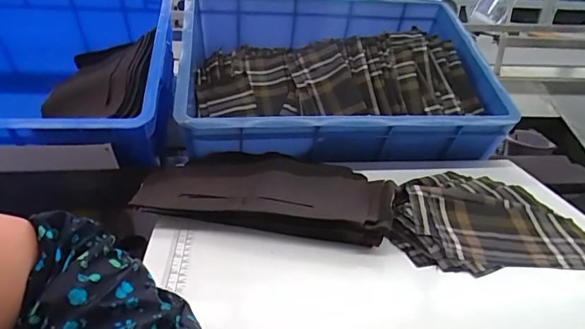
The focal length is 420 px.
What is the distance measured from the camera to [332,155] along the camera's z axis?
64.0cm

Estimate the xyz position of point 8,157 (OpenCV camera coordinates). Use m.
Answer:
(-0.384, -0.010, 0.565)

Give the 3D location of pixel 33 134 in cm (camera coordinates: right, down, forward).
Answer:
(-34.1, -4.0, 55.1)

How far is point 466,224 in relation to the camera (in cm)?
48.2

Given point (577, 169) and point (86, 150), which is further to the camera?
point (577, 169)

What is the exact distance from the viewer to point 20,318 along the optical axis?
0.899 ft

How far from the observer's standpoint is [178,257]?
1.408 feet

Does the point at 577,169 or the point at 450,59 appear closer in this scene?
the point at 450,59

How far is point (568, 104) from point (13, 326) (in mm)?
1136

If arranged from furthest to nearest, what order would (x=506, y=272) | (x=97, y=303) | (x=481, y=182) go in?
1. (x=481, y=182)
2. (x=506, y=272)
3. (x=97, y=303)

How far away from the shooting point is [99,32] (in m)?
0.771

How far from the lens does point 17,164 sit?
0.573 m

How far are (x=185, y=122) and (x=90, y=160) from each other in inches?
5.90

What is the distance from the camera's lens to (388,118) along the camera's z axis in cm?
61.6

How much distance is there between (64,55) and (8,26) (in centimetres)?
9.7

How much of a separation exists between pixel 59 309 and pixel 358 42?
59.2cm

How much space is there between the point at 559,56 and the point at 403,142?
71.2 centimetres

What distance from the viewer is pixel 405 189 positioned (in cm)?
51.3

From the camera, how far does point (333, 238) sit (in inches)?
18.08

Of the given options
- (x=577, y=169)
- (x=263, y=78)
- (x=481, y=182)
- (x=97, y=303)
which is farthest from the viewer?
(x=577, y=169)

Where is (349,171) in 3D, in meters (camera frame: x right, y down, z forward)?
(0.080, 0.009, 0.591)

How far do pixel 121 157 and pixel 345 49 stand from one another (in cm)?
39.4

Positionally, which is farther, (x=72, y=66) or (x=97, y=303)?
(x=72, y=66)
